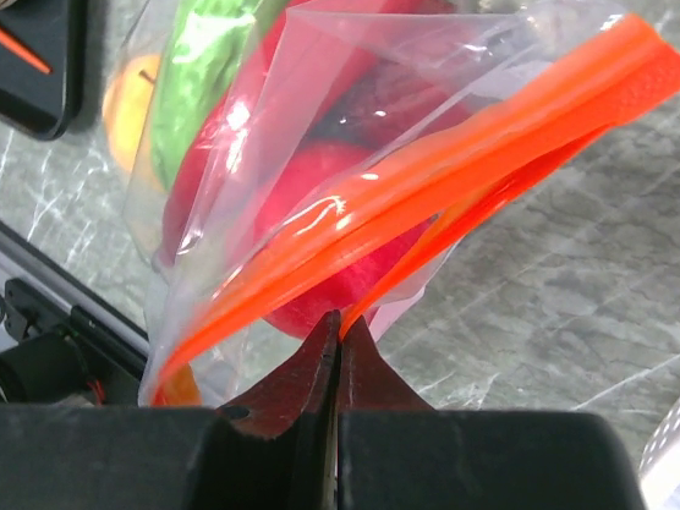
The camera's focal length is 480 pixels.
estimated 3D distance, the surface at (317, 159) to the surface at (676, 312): 18.6 cm
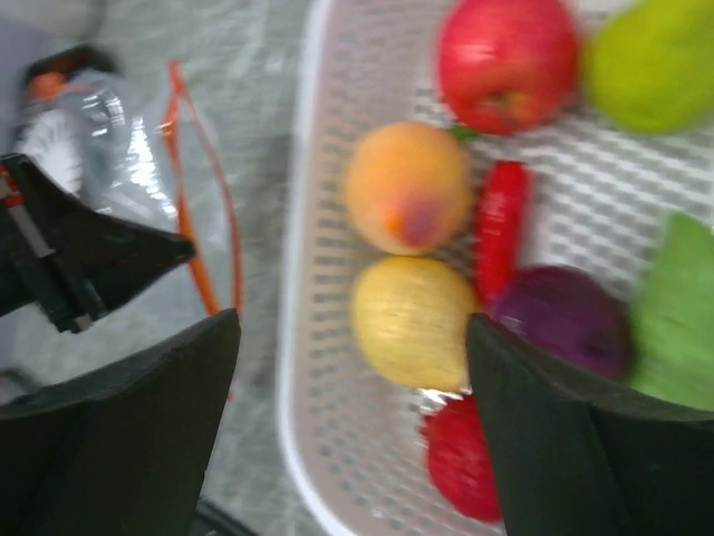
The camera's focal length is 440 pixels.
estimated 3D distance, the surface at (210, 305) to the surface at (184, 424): 25.0 cm
